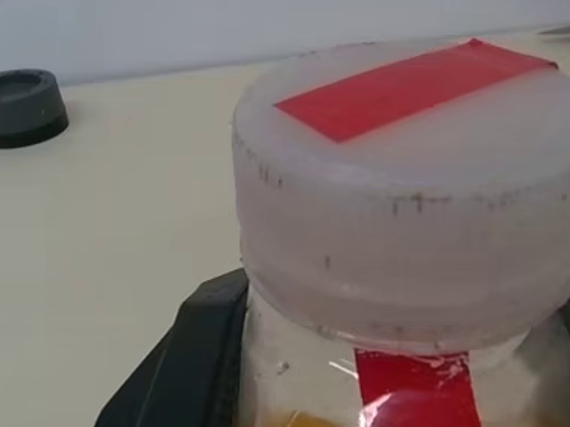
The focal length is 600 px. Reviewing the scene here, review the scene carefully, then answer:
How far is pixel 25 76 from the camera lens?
1.466 feet

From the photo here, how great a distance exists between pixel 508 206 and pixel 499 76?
0.024m

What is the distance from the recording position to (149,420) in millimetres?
62

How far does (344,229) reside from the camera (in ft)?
0.186

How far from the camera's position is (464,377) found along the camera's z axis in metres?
0.061

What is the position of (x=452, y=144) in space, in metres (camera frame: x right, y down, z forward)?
(0.017, -0.007, 0.059)

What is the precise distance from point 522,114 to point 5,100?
0.409 metres

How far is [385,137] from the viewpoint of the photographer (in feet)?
0.199

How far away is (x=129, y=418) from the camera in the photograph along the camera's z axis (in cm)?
6.4

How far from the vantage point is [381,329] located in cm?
6.1

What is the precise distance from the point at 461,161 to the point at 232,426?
38 mm

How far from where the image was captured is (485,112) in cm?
6.4

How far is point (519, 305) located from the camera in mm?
61

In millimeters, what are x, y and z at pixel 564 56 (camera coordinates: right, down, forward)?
(244, -137, 507)

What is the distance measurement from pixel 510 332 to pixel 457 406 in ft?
0.033

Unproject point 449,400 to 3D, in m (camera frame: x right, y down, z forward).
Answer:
(0.017, 0.019, 0.060)

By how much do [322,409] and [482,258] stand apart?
2.3 cm
